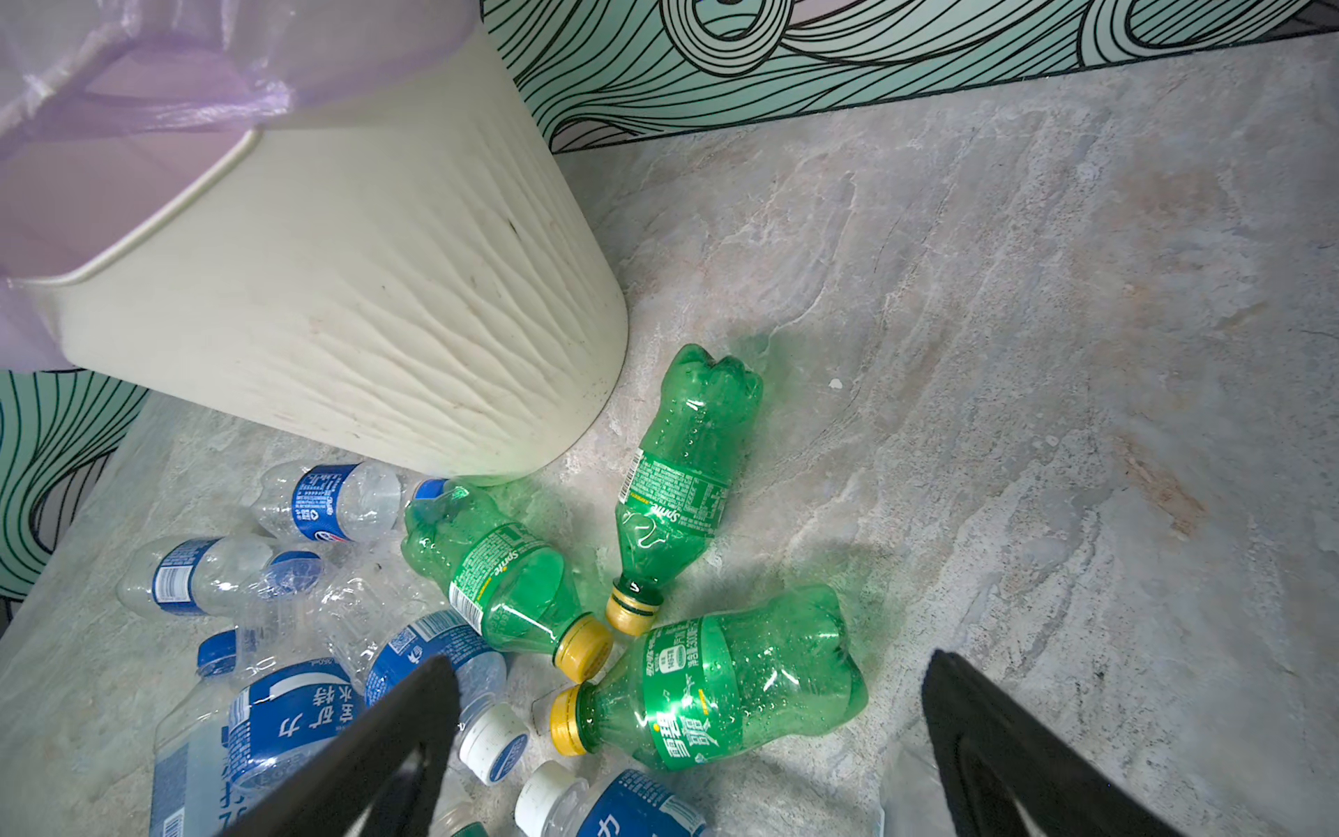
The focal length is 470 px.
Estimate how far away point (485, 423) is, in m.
0.287
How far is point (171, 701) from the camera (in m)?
0.387
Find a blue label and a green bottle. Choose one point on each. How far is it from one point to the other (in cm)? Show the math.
Blue label: at (318, 486), depth ≈ 34.8 cm
Green bottle: at (727, 681), depth ≈ 21.5 cm
Gap across the image ≈ 29.9 cm
Depth gap = 34.8 − 21.5 = 13.3 cm
Distance = √(gap across the image² + depth gap²) = √(29.9² + 13.3²) = 32.7 cm
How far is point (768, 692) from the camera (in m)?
0.212
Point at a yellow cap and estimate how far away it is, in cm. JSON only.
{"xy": [588, 640], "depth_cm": 25.8}
